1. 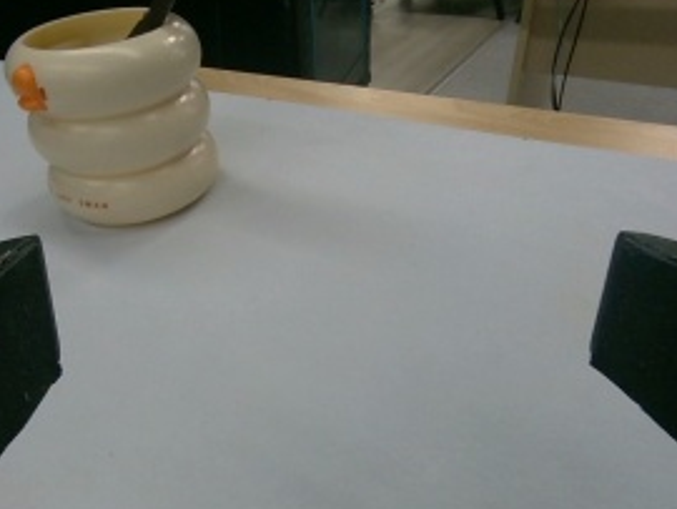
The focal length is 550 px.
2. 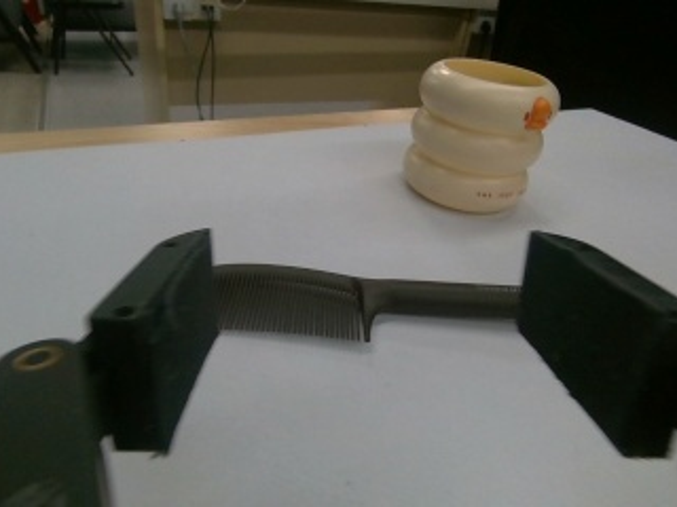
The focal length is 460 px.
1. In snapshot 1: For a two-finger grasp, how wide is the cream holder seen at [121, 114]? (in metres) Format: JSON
{"estimate_m": 0.098}
